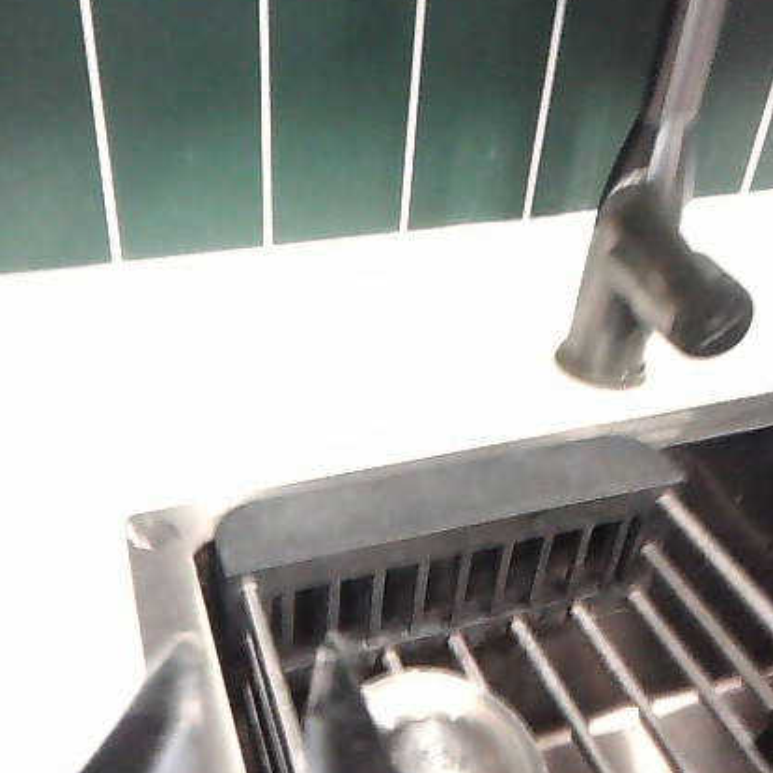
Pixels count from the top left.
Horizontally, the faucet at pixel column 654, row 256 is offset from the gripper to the right.
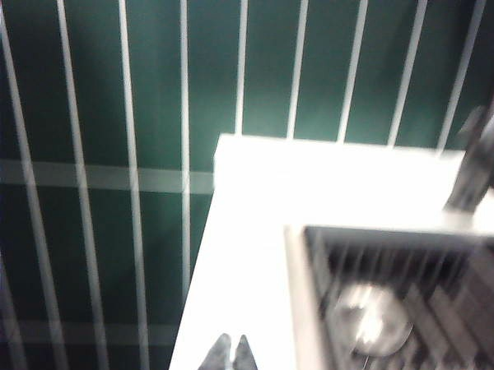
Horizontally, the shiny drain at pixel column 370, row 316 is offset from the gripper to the right.
